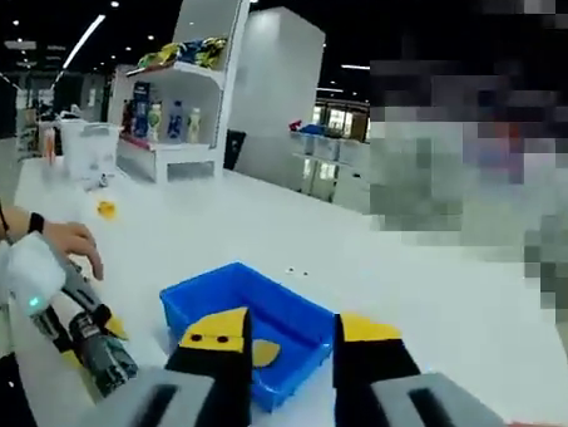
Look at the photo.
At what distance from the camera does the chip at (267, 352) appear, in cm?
36.2 cm
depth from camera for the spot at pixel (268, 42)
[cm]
264.7 cm
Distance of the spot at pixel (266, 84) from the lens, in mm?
2772 mm
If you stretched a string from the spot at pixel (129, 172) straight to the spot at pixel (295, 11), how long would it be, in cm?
313.0 cm
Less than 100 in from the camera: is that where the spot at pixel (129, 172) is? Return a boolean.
true
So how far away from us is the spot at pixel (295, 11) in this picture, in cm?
280.5 cm
